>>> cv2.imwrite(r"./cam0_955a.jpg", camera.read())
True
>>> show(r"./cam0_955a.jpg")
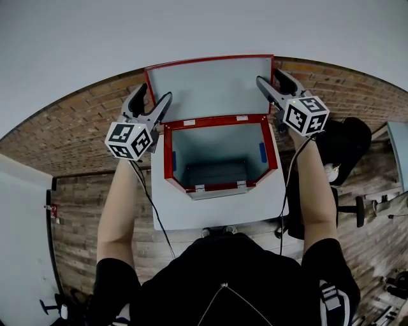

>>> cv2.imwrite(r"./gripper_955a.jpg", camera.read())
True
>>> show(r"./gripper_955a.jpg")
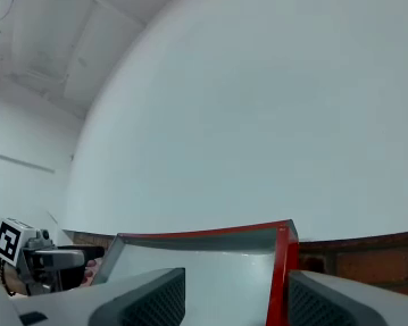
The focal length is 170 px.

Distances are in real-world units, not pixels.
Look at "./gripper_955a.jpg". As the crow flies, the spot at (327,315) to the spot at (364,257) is 0.20 m.
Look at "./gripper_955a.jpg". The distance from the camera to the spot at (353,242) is 0.10 m.
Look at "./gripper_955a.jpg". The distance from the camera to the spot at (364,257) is 0.15 m.
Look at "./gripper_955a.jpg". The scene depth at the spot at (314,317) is 0.06 m.
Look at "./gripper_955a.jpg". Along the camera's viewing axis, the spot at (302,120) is 0.16 m out.
